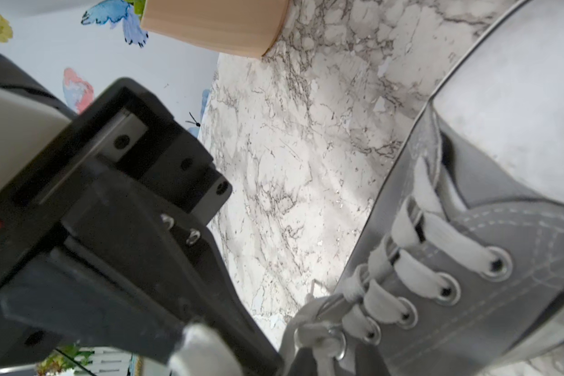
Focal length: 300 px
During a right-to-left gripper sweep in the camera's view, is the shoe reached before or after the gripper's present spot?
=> before
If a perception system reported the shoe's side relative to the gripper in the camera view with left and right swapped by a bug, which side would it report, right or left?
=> left
